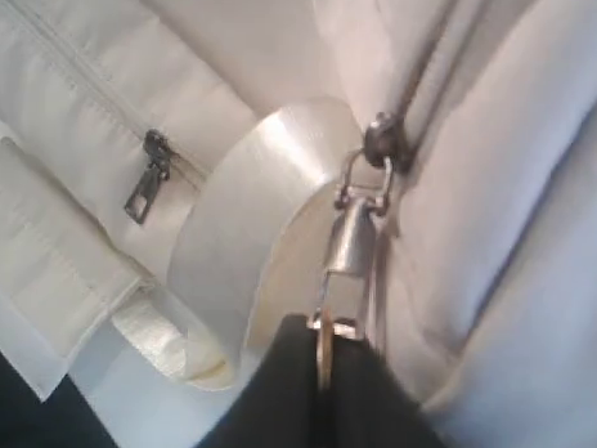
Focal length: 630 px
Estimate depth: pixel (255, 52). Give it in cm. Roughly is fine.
The camera is 23 centimeters from pixel (255, 52).

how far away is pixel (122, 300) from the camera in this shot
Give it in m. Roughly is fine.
The depth is 0.30 meters.

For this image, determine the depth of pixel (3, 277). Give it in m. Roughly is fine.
Its depth is about 0.33 meters.

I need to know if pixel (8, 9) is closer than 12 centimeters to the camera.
Nope.

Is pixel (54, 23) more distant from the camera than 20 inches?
Nope.

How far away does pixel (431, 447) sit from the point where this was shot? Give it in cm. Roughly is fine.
I'd say 8 centimeters.

